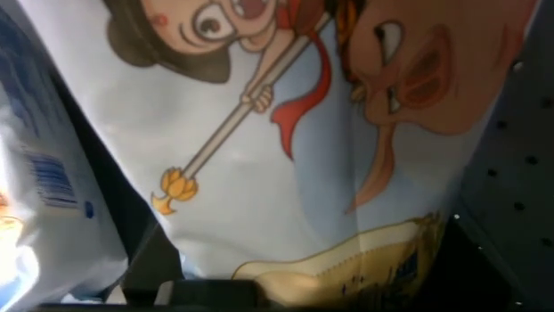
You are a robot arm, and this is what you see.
- depth of the spot at pixel 515,138: 7.3 inches
- 3D distance between the spot at pixel 59,257 and the spot at pixel 51,294: 0.6 inches
- the spot at pixel 51,294 camera range: 4.8 inches
- camera-to-spot at pixel 13,115 distance: 5.2 inches
